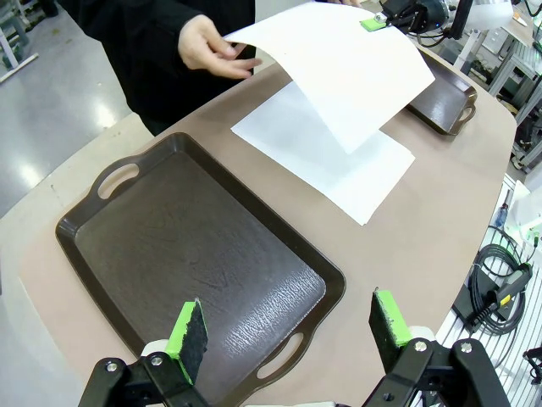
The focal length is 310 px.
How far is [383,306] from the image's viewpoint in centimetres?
11.8

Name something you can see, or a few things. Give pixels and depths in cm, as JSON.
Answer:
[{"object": "flat paper", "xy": [364, 174], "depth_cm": 54.2}, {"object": "lifted sheet", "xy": [339, 68], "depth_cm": 39.0}]

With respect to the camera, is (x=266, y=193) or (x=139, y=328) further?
(x=266, y=193)

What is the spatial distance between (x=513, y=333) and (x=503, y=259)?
0.206 meters

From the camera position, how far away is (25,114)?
171.0 centimetres

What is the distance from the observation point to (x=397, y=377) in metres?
0.075

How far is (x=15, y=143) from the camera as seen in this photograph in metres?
1.587

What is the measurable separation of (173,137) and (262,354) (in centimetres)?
38.4

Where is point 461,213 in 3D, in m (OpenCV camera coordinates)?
(0.378, 0.011, 0.523)

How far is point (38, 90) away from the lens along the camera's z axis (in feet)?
6.007

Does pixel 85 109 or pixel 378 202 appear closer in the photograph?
pixel 378 202

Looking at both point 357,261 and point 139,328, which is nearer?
point 139,328

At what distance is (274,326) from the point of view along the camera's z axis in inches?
15.92

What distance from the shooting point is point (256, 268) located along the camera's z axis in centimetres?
44.1

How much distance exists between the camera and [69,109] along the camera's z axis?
5.705 ft

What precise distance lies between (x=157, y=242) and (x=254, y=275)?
15.8cm

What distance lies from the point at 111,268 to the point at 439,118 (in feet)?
2.461

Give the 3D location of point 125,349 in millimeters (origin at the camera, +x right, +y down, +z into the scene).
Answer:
(-207, 204, 373)
